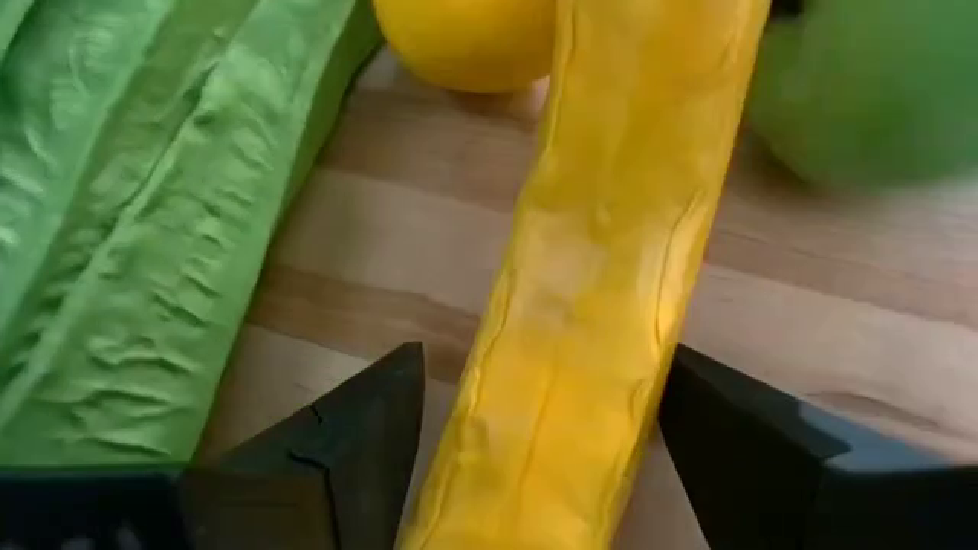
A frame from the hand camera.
The left/right displacement of the yellow banana at (613, 262) relative to the tool tip is 9 millimeters right.
